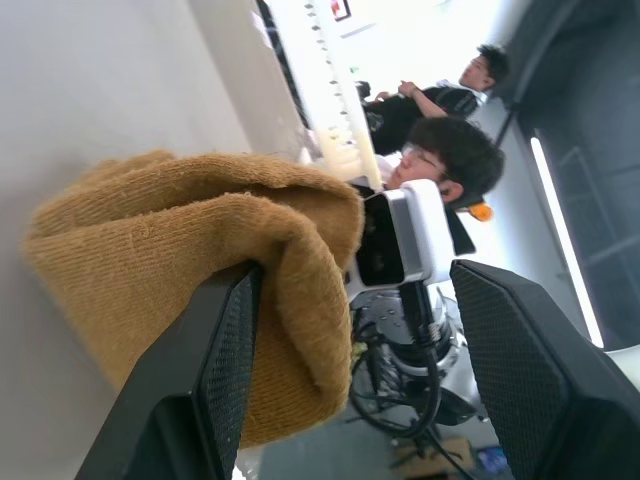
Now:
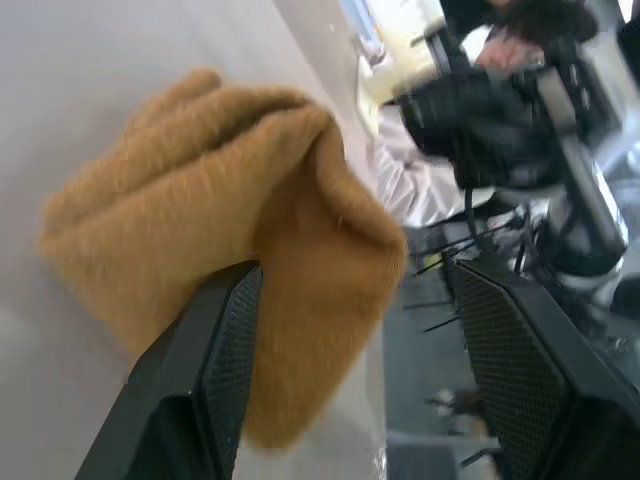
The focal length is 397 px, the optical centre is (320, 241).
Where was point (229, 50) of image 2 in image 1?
[184, 120]
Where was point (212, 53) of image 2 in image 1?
[168, 119]
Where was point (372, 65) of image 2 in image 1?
[313, 157]
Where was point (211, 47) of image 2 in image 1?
[169, 114]
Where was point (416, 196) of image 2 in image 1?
hidden
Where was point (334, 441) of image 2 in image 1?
hidden
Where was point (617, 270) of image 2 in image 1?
hidden
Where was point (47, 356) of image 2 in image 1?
out of view
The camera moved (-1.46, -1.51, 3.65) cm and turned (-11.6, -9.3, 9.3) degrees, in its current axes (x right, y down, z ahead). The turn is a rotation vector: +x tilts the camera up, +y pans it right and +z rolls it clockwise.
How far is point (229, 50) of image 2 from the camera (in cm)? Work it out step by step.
In image 1: (184, 120)
Lens distortion: small
Corrected for the turn = (184, 120) rotated by (11.6, 9.3, -9.3) degrees = (220, 54)
Shift in x = 220 − 229 = -9 px, too small to triangulate
Estimated depth ≈ 20.5 cm
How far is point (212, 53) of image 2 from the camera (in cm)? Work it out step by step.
In image 1: (168, 119)
Lens distortion: small
Corrected for the turn = (168, 119) rotated by (11.6, 9.3, -9.3) degrees = (205, 56)
Shift in x = 205 − 212 = -7 px, too small to triangulate
Estimated depth ≈ 18.8 cm
